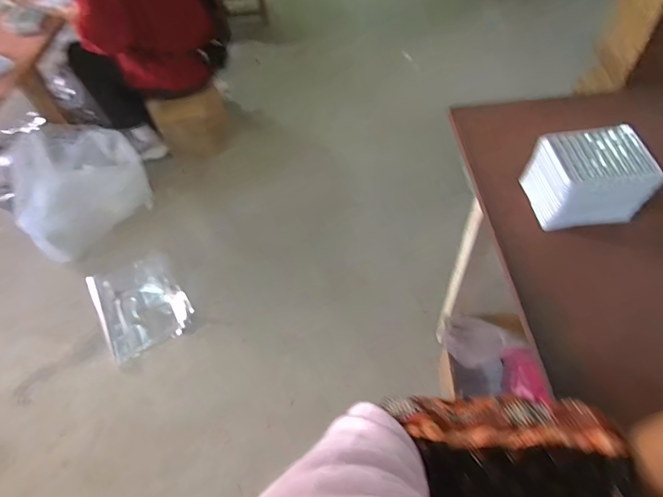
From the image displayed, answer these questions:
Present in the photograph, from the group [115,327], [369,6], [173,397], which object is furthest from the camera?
[369,6]

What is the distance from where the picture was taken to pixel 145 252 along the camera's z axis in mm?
1558

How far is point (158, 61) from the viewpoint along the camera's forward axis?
150.2cm

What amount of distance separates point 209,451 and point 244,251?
628 mm

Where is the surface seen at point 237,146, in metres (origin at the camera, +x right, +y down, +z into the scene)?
(-0.440, -0.477, 2.028)

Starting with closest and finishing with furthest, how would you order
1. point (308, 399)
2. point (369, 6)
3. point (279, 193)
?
point (308, 399), point (279, 193), point (369, 6)

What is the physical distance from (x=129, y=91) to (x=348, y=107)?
1.018 meters

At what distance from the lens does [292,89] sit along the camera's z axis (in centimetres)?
213.3

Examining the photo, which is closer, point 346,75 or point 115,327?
point 115,327

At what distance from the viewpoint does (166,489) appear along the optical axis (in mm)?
1125

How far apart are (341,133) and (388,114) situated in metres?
0.269

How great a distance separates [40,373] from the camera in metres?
1.323

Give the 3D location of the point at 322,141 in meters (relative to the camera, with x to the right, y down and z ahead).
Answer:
(-0.045, -0.564, 2.258)

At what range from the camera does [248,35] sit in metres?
2.484

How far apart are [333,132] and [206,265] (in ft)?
3.583

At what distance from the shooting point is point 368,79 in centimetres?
216.0

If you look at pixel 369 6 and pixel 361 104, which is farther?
pixel 361 104

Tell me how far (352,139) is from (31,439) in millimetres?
1784

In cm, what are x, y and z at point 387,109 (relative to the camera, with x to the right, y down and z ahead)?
(29.0, -72.5, 222.1)

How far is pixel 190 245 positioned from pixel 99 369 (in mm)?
512

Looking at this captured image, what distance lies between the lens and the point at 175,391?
1.247 m

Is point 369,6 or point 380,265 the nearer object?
point 380,265

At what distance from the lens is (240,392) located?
122.3 centimetres
